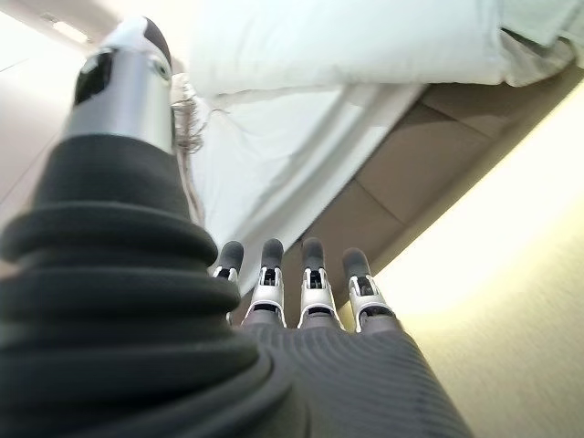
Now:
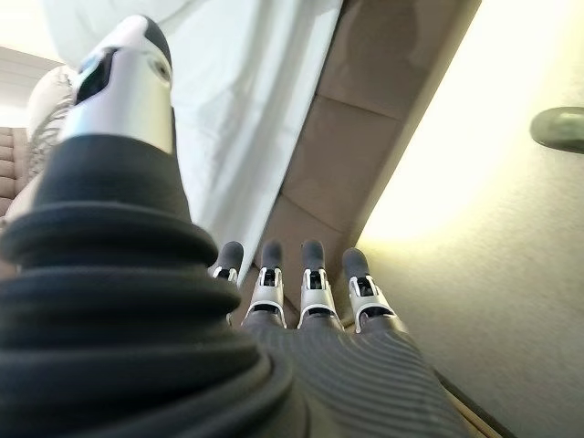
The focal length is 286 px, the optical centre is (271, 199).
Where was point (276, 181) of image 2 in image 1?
[300, 229]
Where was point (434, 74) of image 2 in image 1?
[440, 202]
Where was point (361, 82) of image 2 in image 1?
[386, 185]
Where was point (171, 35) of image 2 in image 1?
[267, 102]
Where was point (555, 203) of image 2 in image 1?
[515, 342]
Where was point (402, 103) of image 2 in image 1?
[408, 213]
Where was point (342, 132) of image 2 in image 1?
[360, 215]
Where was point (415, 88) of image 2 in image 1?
[421, 206]
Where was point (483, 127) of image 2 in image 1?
[481, 255]
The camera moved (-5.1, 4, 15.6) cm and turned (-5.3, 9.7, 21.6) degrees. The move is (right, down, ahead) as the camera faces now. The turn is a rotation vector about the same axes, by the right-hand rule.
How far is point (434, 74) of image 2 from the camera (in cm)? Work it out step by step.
In image 1: (440, 202)
Lens distortion: small
Without the rotation = (440, 202) rotated by (5.3, -9.7, -21.6) degrees = (368, 127)
Parallax in x = 368 - 434 = -66 px
Pixels from centre = 368 - 271 = 97 px
Depth = (focal length * move right - pixels from centre * move ahead) / parallax = (286 * (-5.1) - 97 * 15.6) / (-66) = (-1458.6 - 1513.2) / (-66) = -2971.8 / (-66) = 45.0 cm
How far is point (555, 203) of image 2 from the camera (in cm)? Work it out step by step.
In image 1: (515, 342)
Lens distortion: too large to triangulate
Estimated depth: about 48.1 cm
